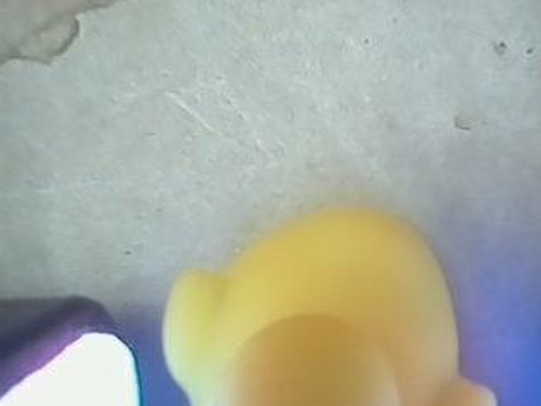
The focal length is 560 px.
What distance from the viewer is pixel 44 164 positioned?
0.247 feet

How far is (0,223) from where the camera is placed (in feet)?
0.248

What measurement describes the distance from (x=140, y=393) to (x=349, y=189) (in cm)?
3.7

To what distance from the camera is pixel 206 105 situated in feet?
0.240

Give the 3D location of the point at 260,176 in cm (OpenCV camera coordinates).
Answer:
(-0.1, -0.3, 7.2)

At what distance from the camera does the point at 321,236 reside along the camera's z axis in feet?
0.211

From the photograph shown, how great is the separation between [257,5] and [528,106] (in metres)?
0.038

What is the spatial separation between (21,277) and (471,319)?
57 mm

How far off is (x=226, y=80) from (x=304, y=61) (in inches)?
0.41

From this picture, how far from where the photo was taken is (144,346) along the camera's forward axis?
0.073 m

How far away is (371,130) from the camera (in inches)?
2.77

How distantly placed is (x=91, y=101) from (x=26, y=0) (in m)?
0.018

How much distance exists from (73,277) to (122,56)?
29 millimetres

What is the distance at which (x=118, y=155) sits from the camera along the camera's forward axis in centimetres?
7.4

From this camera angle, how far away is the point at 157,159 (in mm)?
74

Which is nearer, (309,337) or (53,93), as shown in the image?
(309,337)

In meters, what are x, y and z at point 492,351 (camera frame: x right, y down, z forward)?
(0.027, 0.019, 0.068)

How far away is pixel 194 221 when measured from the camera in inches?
2.87

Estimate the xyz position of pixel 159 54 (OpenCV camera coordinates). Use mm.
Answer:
(-15, -20, 74)
